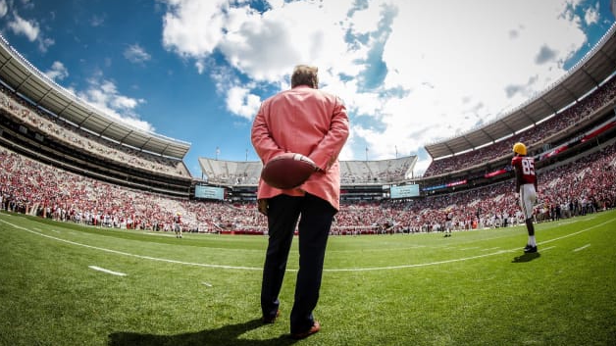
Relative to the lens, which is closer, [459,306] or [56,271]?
[459,306]

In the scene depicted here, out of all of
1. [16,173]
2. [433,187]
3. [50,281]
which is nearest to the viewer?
[50,281]

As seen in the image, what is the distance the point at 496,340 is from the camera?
179cm

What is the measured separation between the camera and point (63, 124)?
45.3 meters

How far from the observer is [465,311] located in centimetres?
238

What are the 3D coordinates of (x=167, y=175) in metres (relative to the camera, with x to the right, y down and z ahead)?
(-29.72, 0.59, 57.91)

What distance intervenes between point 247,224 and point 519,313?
5473 cm

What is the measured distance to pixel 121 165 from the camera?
51377mm

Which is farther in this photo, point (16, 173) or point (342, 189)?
point (342, 189)

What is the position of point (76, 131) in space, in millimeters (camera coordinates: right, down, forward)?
(-39595, -7059, 46802)

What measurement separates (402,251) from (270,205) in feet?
26.2

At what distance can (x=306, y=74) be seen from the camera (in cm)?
277

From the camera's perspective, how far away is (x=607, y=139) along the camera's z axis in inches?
1280

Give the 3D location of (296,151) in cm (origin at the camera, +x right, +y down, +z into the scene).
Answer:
(-10, -19, 237)

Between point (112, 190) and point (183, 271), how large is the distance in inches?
1970

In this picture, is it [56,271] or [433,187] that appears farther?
[433,187]

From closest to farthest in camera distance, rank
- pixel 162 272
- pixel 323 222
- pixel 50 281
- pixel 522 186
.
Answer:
pixel 323 222, pixel 50 281, pixel 162 272, pixel 522 186

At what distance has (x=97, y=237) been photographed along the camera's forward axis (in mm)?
10413

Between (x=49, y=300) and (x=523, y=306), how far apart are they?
406 centimetres

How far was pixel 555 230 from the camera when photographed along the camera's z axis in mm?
9519

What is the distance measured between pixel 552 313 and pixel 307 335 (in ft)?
6.19

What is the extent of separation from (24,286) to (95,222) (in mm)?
36195

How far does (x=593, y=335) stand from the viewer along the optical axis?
1.68 metres
